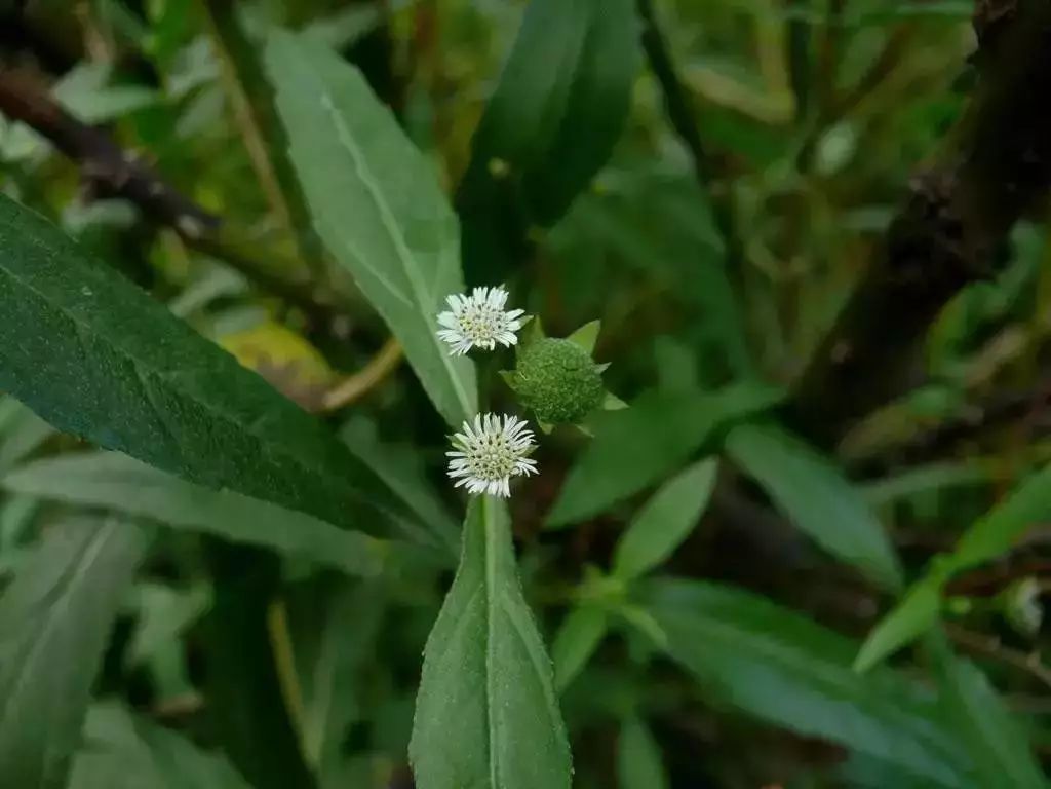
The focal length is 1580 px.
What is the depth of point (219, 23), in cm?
19.8
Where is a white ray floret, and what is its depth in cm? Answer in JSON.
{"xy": [492, 453], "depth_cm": 14.6}
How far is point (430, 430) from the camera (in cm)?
20.0
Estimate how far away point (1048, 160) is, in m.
0.167
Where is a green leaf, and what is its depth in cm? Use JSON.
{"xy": [377, 209], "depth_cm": 16.0}
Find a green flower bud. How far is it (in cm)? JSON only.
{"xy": [557, 381], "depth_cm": 14.0}
